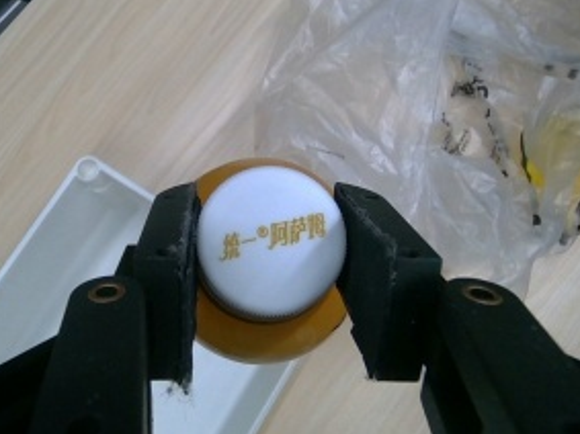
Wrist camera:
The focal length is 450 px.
Q1. Measure the width of the white cap at x=271, y=228 from the image.
A1. Somewhere near 29 millimetres.

Q2. distance camera the white tray at x=91, y=222
A2. Looks like 380 millimetres.

Q3. What's the camera depth reading for the bag at x=433, y=66?
A3. 309 millimetres, roughly.

